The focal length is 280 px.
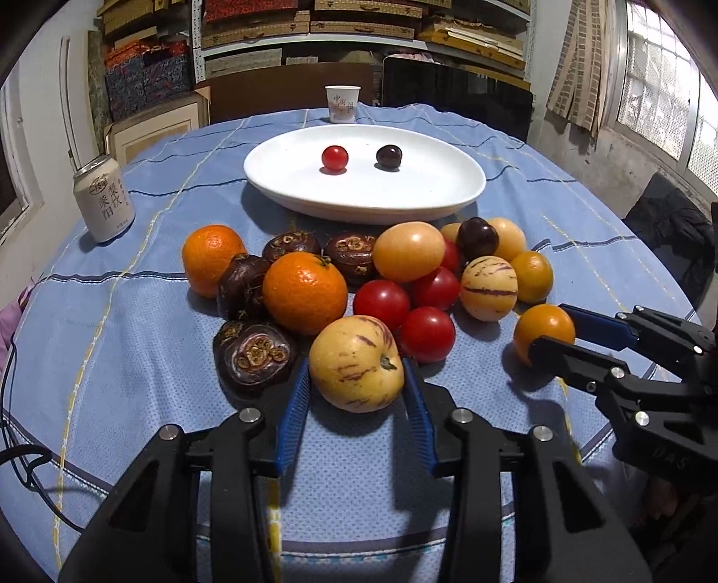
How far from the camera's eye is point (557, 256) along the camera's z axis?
0.22 m

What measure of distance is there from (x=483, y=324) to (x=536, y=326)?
43mm

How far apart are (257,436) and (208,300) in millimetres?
122

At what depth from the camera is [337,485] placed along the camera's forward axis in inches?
3.82

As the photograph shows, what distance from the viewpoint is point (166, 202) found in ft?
0.86

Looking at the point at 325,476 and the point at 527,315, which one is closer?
the point at 325,476

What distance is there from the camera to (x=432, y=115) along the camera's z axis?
23.40 inches

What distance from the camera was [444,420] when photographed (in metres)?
0.08

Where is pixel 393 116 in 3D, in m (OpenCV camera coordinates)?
(0.094, -0.437, 0.568)

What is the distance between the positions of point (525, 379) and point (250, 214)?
0.26 metres

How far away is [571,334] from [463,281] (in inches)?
2.86

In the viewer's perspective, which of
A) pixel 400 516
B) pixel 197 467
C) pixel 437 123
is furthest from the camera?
pixel 437 123

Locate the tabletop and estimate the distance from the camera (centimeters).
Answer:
[135,359], 12.6 centimeters

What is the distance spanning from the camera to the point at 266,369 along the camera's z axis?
0.379 feet

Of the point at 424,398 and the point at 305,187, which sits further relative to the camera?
the point at 305,187

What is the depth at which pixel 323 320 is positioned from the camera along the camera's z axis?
0.433 feet

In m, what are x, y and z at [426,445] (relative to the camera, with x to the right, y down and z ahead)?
(0.021, 0.045, 0.072)

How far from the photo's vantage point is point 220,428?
0.07 metres
